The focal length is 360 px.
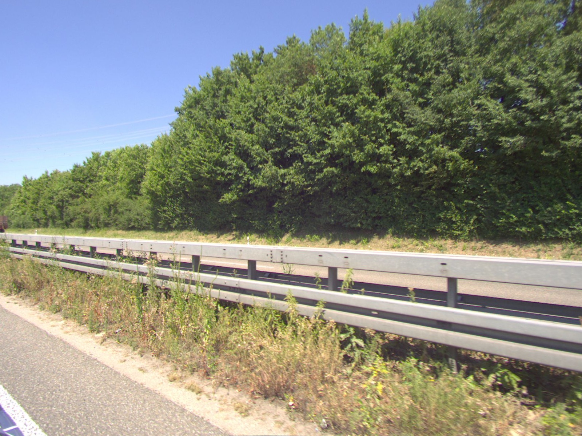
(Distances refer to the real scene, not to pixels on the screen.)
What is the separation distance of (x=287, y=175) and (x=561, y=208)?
59.2 feet

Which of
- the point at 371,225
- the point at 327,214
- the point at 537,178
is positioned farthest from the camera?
the point at 327,214

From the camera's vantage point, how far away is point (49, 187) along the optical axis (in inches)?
2969

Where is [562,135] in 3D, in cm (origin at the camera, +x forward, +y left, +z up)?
(1918, -1364, 404)

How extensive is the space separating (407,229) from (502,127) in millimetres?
8682

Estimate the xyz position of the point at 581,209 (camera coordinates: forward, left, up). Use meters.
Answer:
(20.16, -15.29, 0.45)

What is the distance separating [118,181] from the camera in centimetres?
6181

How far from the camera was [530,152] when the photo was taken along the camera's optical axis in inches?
808

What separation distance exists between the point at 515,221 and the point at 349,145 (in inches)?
424

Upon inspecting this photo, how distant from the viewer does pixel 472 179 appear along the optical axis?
22.9 meters

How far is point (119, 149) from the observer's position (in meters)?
67.8

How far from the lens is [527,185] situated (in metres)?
22.0

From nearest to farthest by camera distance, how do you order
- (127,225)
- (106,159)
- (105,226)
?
(127,225)
(105,226)
(106,159)

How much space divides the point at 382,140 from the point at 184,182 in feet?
77.0

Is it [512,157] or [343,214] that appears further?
[343,214]

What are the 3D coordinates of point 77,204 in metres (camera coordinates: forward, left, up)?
(63.71, 38.81, 2.35)

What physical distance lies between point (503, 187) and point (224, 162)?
75.6 feet

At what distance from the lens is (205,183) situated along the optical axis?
1449 inches

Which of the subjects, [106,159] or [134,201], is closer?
[134,201]

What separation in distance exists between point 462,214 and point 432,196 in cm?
220

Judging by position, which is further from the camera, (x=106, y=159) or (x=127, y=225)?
(x=106, y=159)

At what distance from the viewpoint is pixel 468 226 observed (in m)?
23.6

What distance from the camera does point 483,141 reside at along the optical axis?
72.2 feet
